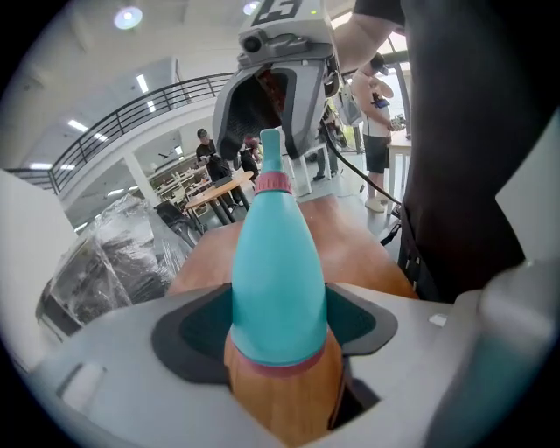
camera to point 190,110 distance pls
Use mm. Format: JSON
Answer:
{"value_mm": 2166}
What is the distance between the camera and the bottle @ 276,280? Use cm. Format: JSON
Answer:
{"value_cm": 6.8}
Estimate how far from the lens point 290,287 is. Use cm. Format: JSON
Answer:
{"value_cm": 6.7}
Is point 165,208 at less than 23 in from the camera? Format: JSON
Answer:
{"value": false}
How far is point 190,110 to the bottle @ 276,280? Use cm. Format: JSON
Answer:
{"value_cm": 388.6}
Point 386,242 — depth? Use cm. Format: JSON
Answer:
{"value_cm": 27.5}
